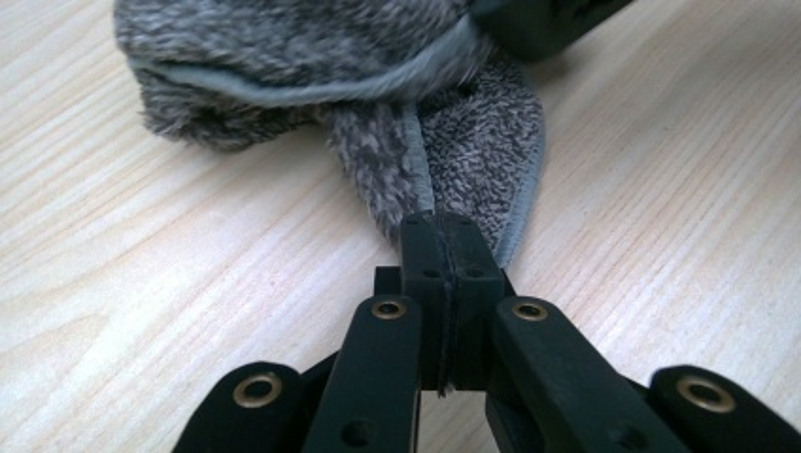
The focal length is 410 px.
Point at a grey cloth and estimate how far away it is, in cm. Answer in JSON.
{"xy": [378, 68], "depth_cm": 11.2}
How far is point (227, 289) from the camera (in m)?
0.12
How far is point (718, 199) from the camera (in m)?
0.12
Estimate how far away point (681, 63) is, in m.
0.14
